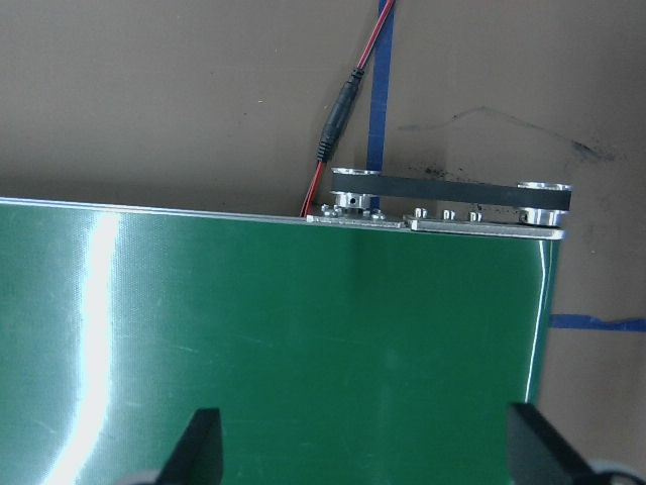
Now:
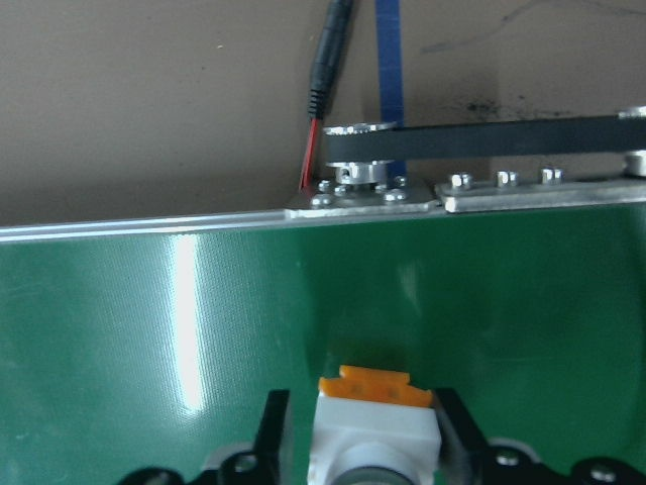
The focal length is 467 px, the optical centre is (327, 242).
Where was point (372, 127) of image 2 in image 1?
[365, 172]
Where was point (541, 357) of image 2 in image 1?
[459, 333]
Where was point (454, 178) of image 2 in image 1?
[417, 210]
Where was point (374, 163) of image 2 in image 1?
[364, 195]
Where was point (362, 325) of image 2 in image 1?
[347, 299]
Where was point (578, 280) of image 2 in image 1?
[486, 283]
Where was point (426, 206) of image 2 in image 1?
[399, 224]
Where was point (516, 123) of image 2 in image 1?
[456, 181]
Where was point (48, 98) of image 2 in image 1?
[121, 115]
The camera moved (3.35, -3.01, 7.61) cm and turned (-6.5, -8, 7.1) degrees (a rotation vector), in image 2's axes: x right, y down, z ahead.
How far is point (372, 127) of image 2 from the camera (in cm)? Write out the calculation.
In image 1: (365, 172)
Lens distortion: small
Corrected for the turn = (365, 172) rotated by (6.5, 8, -7.1) degrees = (421, 106)
Parallax in x = 421 − 372 = 49 px
Pixels from centre = 421 − 327 = 94 px
Depth = (focal length × move right − pixels from centre × move ahead) ÷ parallax = (467 × 3.35 − 94 × 7.61) ÷ 49 = (1564.45 − 715.34) ÷ 49 = 849.11 ÷ 49 = 17.3 cm
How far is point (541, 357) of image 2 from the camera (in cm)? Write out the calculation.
In image 1: (459, 333)
Lens distortion: small
Corrected for the turn = (459, 333) rotated by (6.5, 8, -7.1) degrees = (538, 261)
Parallax in y = 261 − 357 = -96 px
Pixels from centre = 261 − 242 = 19 px
Depth = (focal length × move down − pixels from centre × move ahead) ÷ parallax = (467 × (-3.01) − 19 × 7.61) ÷ (-96) = (-1405.67 − 144.59) ÷ (-96) = -1550.26 ÷ (-96) = 16.1 cm
